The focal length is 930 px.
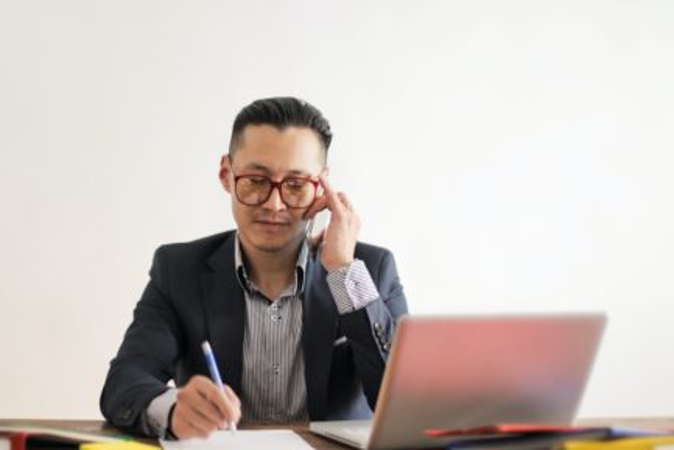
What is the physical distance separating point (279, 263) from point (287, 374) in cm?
25

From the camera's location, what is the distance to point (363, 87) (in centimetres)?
316

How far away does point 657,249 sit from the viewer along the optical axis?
3235 mm

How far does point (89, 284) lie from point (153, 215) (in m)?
0.31

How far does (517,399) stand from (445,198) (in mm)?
1887

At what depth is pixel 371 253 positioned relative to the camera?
82.5 inches

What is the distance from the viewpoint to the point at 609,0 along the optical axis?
325cm

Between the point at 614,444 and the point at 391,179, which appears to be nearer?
the point at 614,444

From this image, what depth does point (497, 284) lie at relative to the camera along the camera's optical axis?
319 centimetres

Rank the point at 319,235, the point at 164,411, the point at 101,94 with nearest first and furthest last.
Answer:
the point at 164,411
the point at 319,235
the point at 101,94

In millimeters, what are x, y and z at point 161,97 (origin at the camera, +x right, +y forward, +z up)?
(-587, 3078, 426)

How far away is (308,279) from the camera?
6.66ft

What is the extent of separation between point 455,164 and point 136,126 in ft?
3.56

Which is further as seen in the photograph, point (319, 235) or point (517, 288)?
point (517, 288)

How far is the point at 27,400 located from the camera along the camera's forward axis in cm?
302

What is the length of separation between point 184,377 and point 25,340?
117cm

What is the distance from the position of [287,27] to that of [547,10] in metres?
0.90

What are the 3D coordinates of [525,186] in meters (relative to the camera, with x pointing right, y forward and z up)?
(0.64, 3.20, 0.13)

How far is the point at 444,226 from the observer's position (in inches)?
125

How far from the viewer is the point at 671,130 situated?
10.7 ft

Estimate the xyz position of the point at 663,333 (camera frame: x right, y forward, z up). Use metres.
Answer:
(1.13, 3.24, -0.38)

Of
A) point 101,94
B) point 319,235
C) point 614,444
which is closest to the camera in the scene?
point 614,444
